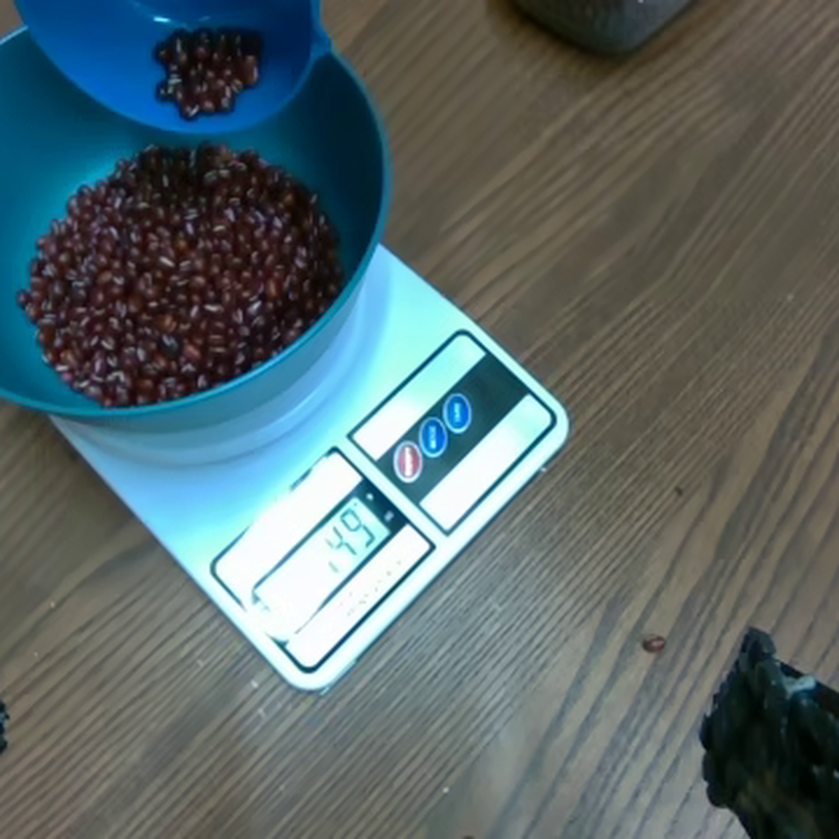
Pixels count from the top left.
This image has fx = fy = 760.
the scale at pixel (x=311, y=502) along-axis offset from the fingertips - 17.9 cm
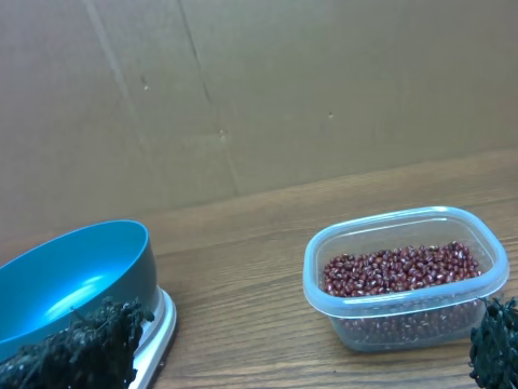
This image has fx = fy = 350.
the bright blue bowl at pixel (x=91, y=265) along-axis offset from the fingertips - 25.0 cm
